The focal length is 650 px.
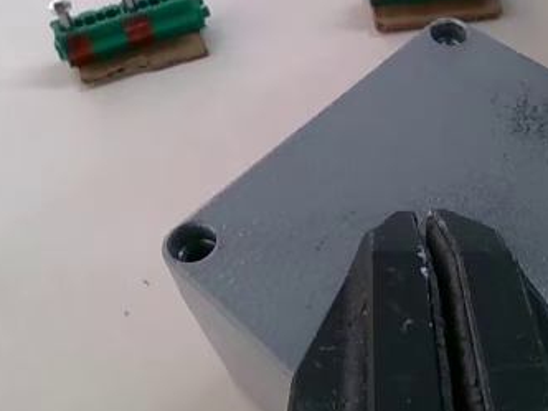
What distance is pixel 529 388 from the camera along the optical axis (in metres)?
0.058

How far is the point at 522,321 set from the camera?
65mm

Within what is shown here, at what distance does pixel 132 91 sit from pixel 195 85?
0.021 meters

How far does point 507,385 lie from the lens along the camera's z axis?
2.30 inches

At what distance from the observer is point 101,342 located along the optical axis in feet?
0.585

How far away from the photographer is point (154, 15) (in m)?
0.224

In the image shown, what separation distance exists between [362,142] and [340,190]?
12 millimetres

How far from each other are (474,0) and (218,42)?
95mm

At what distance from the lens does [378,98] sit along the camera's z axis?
0.422ft

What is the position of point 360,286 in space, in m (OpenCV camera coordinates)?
(0.010, 0.010, 0.077)

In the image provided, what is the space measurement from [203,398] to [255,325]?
6.9 cm

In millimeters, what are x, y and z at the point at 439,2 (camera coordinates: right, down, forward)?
(60, -74, 227)

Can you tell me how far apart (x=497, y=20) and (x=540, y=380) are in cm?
20.0

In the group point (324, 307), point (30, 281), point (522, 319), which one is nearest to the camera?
point (522, 319)

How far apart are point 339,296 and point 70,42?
178 mm

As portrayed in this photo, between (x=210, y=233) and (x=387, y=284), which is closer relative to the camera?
(x=387, y=284)

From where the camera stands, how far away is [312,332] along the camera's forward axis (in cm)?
9.9

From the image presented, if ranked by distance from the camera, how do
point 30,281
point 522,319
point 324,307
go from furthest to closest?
point 30,281, point 324,307, point 522,319

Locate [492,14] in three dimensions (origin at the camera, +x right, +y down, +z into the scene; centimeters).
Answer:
(7.9, -7.0, 22.7)

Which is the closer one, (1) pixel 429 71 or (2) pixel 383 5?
(1) pixel 429 71

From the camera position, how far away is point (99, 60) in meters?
0.231

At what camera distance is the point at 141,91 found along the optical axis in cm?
22.9

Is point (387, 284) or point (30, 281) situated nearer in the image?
point (387, 284)
